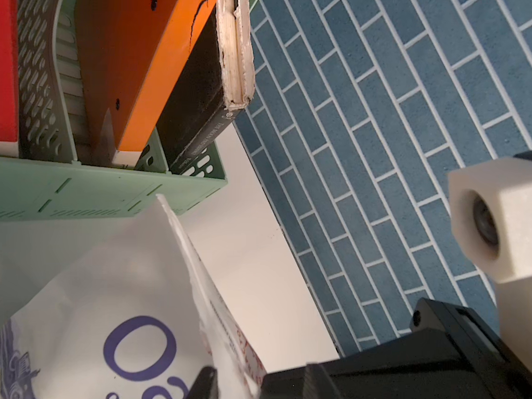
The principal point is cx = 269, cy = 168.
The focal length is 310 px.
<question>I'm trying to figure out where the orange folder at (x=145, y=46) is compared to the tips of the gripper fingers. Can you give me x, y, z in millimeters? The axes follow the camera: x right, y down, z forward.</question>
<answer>[-68, -130, 89]</answer>
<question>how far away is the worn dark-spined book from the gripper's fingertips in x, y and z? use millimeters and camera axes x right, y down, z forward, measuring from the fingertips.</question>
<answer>[-31, -112, 110]</answer>
